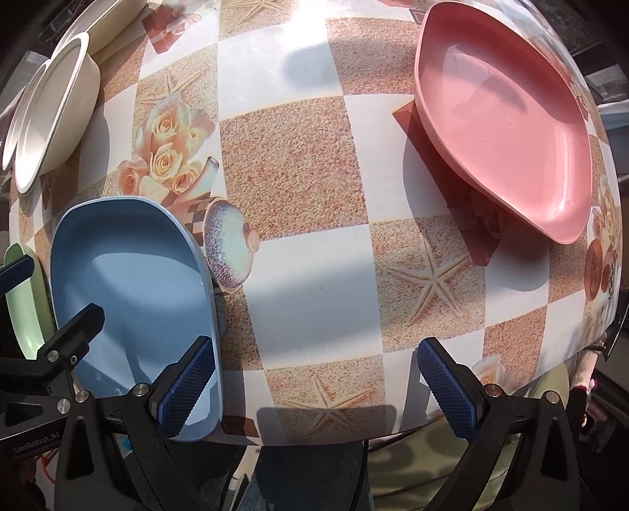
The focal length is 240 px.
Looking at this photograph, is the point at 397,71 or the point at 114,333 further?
the point at 114,333

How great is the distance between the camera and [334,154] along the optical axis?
13.1 cm

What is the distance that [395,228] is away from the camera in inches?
5.34

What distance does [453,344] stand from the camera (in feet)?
0.469

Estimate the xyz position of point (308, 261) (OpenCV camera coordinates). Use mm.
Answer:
(-5, -4, 139)

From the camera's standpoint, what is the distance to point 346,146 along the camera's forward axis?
0.427ft

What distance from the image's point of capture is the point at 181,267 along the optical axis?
140 millimetres

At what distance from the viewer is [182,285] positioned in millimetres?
142

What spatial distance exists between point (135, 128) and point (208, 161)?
0.087m

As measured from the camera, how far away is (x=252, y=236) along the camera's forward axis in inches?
5.41

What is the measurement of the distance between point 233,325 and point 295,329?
0.040 m

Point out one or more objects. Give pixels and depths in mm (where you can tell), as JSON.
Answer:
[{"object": "pink plate", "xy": [507, 121]}, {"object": "round table", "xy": [291, 164], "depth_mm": 133}]

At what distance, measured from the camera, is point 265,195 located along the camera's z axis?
13.5 centimetres

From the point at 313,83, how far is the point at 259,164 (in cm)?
6.7

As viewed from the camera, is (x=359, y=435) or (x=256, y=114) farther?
(x=359, y=435)

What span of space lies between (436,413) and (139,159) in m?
0.301

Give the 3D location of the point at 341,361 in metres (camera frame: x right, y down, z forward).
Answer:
(0.016, 0.060, 0.147)
